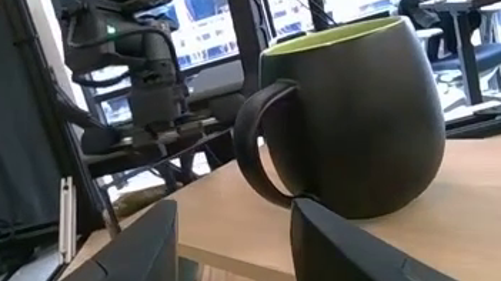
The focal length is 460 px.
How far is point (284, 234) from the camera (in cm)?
28.2
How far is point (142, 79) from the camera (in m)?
0.489
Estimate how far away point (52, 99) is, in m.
0.768
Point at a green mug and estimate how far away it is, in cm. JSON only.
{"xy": [344, 111], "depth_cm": 23.9}
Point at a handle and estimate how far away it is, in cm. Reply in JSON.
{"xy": [259, 103], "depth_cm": 24.3}
